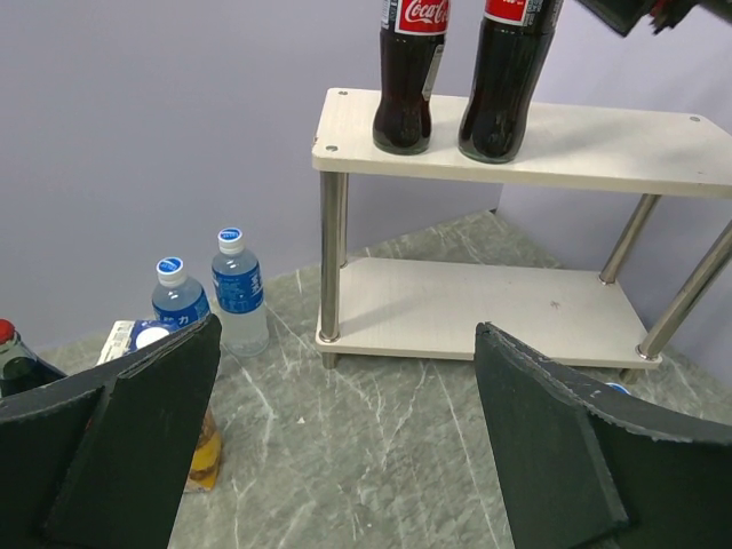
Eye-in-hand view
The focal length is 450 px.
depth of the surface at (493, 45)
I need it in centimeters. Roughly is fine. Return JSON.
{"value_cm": 38}
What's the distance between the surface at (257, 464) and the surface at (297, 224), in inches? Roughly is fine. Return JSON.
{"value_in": 16}
